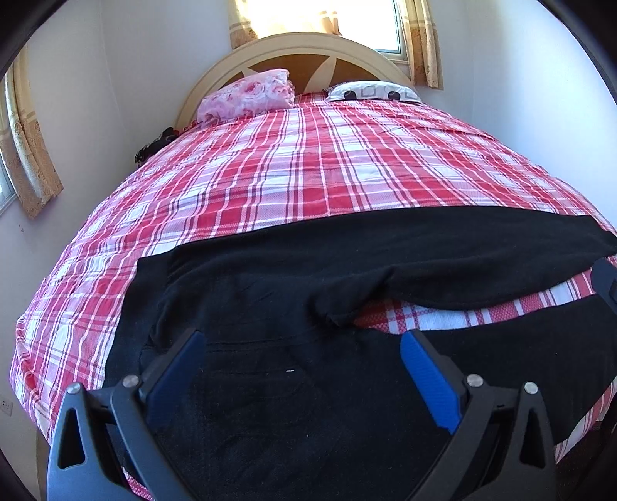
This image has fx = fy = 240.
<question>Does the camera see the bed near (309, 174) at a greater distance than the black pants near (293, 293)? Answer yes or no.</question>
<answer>Yes</answer>
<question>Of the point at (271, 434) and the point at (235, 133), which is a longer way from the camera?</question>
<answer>The point at (235, 133)</answer>
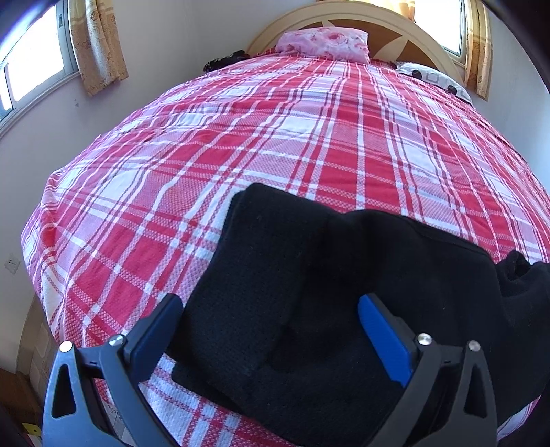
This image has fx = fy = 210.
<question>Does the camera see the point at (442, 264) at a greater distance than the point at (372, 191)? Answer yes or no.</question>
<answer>No</answer>
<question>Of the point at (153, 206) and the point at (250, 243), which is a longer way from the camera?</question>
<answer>The point at (153, 206)</answer>
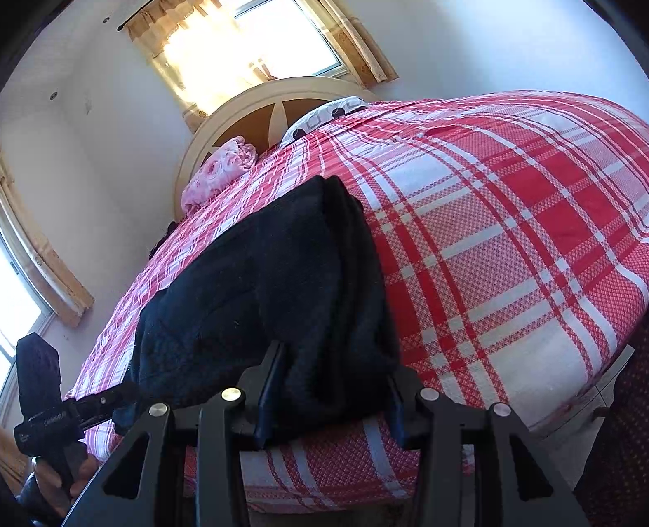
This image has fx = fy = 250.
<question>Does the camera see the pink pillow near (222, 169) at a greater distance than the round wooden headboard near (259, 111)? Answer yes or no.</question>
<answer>No</answer>
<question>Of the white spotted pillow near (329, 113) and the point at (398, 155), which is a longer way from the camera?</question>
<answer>The white spotted pillow near (329, 113)</answer>
